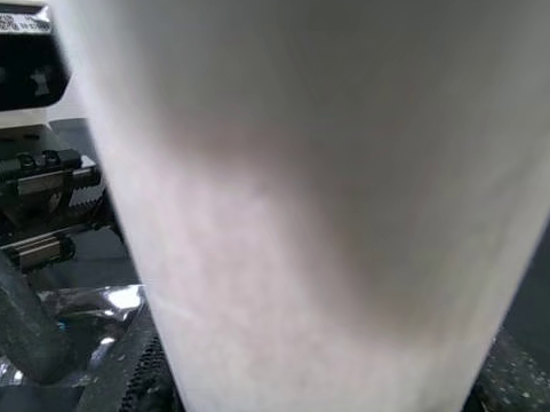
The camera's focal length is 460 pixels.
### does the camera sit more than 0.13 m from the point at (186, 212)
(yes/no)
No.

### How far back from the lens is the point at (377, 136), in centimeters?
Around 4.5 cm.

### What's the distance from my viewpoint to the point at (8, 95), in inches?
Around 6.8 in.

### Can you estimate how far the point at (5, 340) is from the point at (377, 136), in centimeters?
Around 13.8 cm.

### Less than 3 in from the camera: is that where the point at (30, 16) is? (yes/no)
No.

